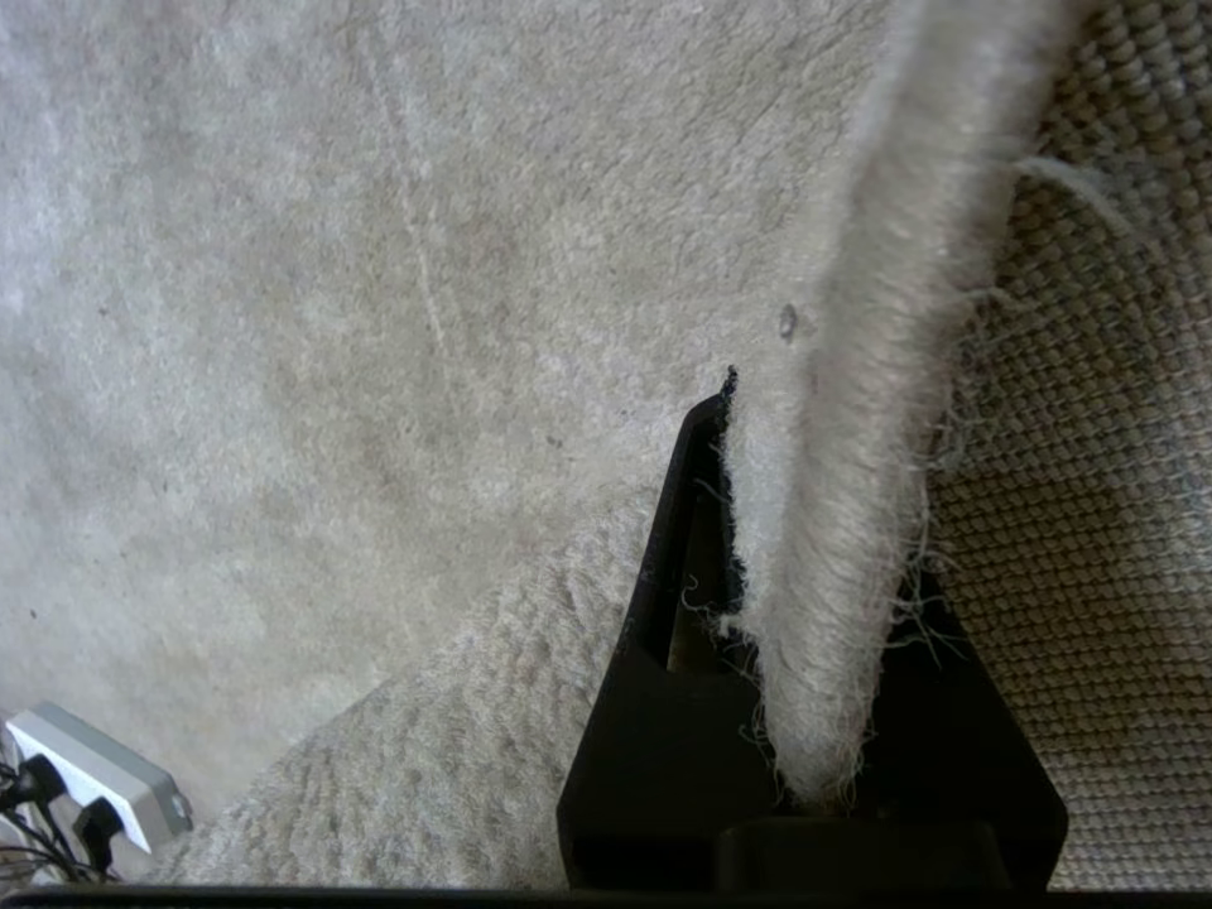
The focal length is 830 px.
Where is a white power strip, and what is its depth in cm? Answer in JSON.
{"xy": [105, 772], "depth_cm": 66.9}
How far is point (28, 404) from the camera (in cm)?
53.0
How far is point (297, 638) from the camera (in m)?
0.450
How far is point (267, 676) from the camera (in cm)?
49.0
